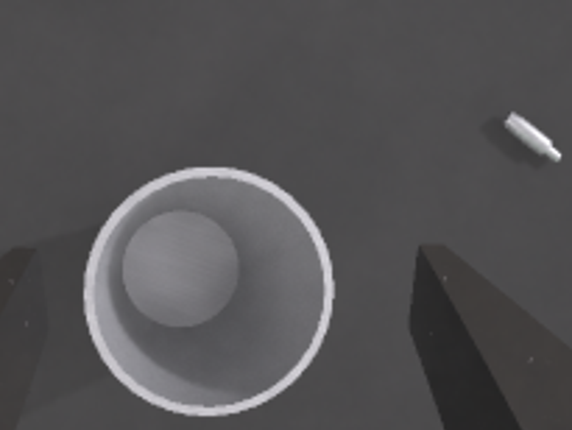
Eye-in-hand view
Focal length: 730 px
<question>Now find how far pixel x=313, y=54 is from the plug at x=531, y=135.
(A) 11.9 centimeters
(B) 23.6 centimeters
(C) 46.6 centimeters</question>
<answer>(A) 11.9 centimeters</answer>
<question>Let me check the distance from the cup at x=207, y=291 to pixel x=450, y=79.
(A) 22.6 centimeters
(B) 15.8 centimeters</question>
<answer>(B) 15.8 centimeters</answer>
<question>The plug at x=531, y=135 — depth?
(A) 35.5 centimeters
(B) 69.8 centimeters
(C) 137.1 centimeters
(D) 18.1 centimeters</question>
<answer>(A) 35.5 centimeters</answer>
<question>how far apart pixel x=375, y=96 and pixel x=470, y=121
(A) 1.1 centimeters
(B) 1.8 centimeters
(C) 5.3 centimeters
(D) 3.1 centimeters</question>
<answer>(C) 5.3 centimeters</answer>
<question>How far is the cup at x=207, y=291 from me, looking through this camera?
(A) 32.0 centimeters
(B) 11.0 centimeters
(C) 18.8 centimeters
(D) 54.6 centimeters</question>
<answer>(A) 32.0 centimeters</answer>
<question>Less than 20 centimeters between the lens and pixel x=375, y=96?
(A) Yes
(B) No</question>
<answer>(B) No</answer>
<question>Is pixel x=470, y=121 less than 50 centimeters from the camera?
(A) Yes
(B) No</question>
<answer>(A) Yes</answer>
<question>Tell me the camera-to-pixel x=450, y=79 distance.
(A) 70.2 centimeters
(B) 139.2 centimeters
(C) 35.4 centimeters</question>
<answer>(C) 35.4 centimeters</answer>
